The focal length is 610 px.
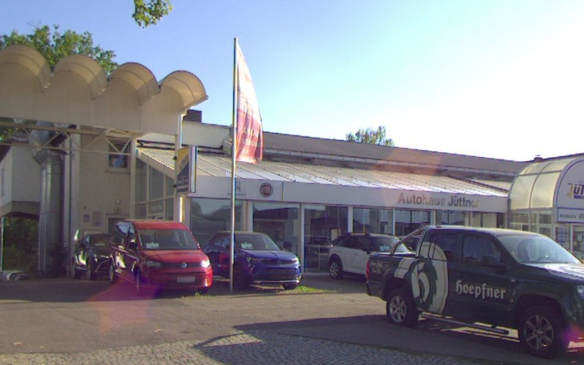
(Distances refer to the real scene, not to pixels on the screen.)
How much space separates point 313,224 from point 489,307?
21.4 metres

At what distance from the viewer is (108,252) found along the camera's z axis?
56.0ft

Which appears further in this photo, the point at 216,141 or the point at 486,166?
the point at 486,166

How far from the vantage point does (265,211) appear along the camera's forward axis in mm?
33108

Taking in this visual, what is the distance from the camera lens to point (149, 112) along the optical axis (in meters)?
19.6

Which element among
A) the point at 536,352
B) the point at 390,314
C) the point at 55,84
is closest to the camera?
the point at 536,352

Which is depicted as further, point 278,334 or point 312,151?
point 312,151

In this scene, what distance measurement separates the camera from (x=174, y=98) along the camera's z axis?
2002cm

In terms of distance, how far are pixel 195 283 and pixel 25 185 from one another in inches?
743

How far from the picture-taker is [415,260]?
1081 cm

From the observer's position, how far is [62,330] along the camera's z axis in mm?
9128

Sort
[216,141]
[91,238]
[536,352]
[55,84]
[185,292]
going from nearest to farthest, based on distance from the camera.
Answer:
[536,352] < [185,292] < [55,84] < [91,238] < [216,141]

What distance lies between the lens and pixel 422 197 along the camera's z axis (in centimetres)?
2485

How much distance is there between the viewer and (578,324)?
26.6 ft

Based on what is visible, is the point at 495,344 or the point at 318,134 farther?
the point at 318,134

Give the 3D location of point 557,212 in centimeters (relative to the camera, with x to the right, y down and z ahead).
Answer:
(1102, 121, 2526)

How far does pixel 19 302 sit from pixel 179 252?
13.0 ft

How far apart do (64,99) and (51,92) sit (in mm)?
402

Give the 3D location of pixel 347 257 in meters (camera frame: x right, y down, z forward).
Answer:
(1.84, 2.38, 20.02)

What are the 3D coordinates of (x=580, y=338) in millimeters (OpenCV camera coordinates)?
(4681, 2432, 9720)

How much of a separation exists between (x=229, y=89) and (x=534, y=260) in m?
9.54

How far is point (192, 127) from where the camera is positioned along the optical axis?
2770 centimetres

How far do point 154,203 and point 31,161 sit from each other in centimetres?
865
